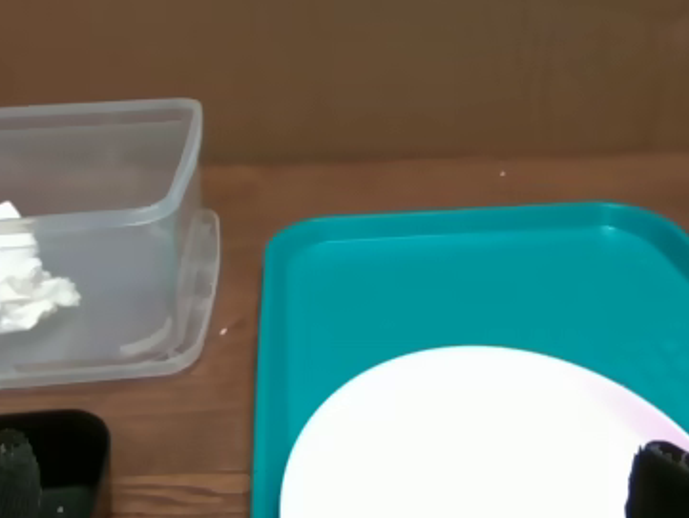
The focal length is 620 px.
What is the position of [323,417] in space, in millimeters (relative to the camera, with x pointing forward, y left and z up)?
(289, 10, -73)

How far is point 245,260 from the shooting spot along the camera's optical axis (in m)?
0.46

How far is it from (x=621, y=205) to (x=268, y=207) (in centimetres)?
28.2

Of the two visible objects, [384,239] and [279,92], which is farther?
[279,92]

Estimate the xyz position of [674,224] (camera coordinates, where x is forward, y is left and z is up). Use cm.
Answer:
(45.4, -24.1, 2.5)

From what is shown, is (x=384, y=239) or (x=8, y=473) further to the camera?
(x=384, y=239)

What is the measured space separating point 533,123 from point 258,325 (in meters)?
0.36

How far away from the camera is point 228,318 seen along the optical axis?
0.40 m

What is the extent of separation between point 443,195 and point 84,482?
1.197 feet

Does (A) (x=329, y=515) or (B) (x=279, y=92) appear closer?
(A) (x=329, y=515)

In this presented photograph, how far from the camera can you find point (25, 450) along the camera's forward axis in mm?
93

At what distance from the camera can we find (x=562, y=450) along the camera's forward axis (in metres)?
0.29

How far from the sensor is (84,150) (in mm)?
439

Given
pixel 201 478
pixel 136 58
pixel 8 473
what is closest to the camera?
pixel 8 473

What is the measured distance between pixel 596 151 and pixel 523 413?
393 mm

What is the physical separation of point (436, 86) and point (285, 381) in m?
0.35

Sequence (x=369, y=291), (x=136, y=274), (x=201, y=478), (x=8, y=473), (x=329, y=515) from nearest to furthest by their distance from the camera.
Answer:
(x=8, y=473), (x=329, y=515), (x=201, y=478), (x=136, y=274), (x=369, y=291)

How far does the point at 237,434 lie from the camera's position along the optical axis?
1.033ft

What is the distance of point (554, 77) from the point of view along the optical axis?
0.58 metres

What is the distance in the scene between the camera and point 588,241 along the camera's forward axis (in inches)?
18.33

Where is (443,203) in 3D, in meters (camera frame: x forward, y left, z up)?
(0.530, -0.084, 0.047)

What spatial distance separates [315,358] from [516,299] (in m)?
0.14

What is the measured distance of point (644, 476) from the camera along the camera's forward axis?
0.09 metres
